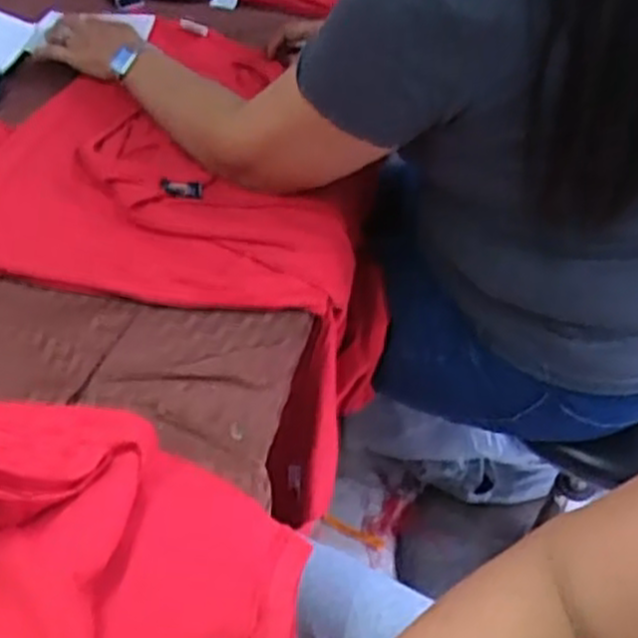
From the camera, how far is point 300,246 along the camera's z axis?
692 millimetres

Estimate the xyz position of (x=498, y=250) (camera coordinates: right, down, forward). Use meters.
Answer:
(0.158, -0.061, 0.722)

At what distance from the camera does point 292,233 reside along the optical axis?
0.70 meters

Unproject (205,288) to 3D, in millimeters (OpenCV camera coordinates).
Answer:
(-92, -25, 638)

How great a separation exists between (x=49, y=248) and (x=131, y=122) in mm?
233

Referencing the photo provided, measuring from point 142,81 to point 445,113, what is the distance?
36.3cm

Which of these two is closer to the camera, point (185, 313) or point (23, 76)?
point (185, 313)

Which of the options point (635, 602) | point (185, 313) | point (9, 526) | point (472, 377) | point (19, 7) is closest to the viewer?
point (635, 602)

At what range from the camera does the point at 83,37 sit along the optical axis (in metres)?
0.87

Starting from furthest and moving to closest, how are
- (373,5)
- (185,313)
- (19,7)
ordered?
(19,7), (185,313), (373,5)

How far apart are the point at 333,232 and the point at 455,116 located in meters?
0.17

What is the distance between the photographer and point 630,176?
620 millimetres

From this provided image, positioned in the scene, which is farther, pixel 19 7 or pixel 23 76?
pixel 19 7

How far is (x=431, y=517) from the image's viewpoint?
1.25 m

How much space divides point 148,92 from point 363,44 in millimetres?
309

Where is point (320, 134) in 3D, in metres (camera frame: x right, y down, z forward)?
(0.001, -0.155, 0.662)

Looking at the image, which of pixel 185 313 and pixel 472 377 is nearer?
pixel 185 313

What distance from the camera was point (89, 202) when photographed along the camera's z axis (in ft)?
2.30

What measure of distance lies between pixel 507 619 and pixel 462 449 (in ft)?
2.70

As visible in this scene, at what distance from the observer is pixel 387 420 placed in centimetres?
119.0

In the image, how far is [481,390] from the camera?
79.8cm

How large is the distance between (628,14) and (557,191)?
141mm

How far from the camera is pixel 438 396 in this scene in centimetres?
82.7
